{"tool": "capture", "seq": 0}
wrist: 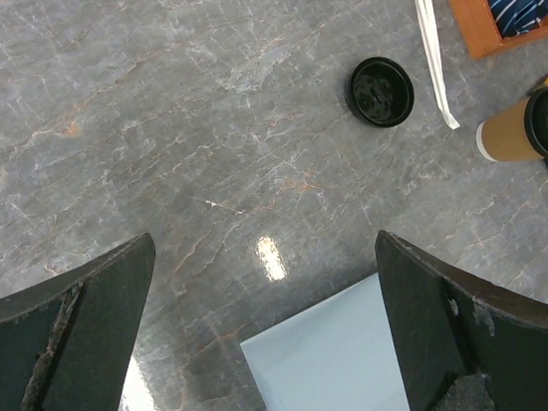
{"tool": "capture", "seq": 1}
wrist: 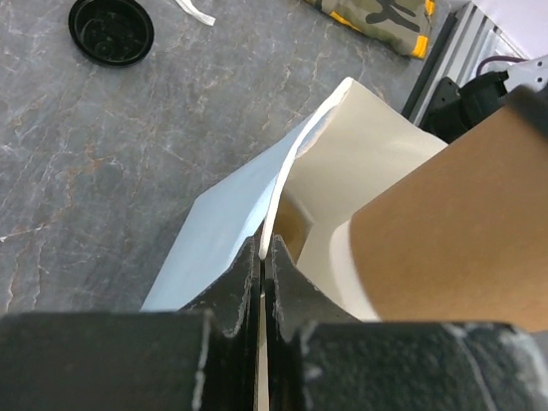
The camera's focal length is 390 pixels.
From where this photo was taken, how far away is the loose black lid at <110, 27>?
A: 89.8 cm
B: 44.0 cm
B
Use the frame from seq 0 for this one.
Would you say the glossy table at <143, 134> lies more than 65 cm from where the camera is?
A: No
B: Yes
A
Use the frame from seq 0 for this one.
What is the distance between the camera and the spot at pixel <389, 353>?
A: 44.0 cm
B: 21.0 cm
A
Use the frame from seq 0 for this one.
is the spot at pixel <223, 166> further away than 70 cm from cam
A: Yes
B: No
B
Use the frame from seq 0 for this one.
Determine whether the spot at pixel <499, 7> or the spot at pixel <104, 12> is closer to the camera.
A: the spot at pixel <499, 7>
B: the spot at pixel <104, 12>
B
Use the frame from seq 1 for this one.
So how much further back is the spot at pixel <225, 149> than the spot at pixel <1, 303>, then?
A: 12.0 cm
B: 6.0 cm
A
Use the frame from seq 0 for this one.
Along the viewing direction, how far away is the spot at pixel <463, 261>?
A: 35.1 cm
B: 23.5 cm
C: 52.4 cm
C
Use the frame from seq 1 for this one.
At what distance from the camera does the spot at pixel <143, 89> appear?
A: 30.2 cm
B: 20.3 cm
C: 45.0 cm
C
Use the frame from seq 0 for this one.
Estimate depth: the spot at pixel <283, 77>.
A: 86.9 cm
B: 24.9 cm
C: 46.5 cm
C
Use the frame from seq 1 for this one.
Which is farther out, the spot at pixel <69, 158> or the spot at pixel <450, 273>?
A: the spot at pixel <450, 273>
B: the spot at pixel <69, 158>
B
